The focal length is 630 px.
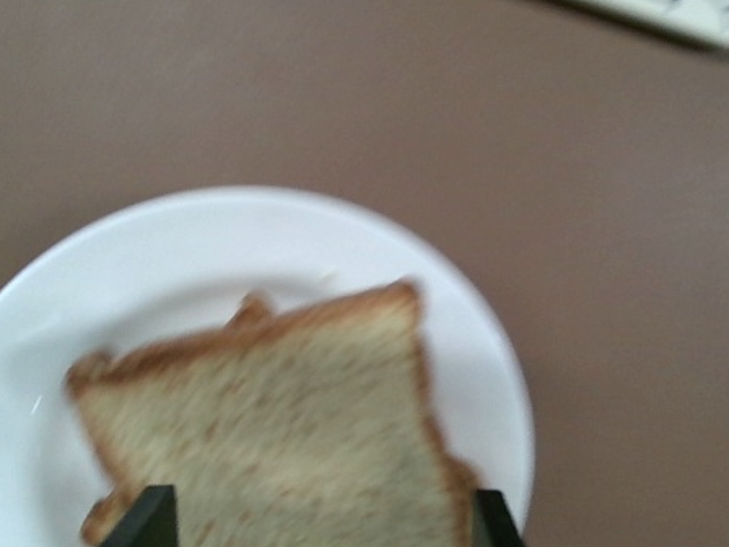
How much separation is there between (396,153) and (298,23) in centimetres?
6.5

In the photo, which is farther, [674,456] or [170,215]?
[674,456]

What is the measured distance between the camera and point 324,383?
0.664 ft

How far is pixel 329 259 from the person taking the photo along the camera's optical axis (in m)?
0.24

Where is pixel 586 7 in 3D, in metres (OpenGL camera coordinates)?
(0.097, 0.116, -0.274)

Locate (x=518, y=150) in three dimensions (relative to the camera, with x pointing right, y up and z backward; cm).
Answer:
(6.7, 5.4, -27.5)

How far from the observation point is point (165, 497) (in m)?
0.15

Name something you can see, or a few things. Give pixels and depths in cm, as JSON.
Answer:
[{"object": "plate", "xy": [0, 341], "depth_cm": 21.8}, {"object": "slice", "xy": [285, 463], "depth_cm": 20.4}]

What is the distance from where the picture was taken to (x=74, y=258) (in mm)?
218

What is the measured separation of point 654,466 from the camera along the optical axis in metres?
0.31

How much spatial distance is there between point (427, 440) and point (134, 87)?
17.2cm

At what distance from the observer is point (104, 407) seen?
0.644 feet

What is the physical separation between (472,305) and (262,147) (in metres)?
0.10

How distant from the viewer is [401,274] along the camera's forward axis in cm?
24.2

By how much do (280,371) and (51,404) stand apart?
98 millimetres

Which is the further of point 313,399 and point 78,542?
point 78,542

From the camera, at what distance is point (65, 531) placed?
0.24 m
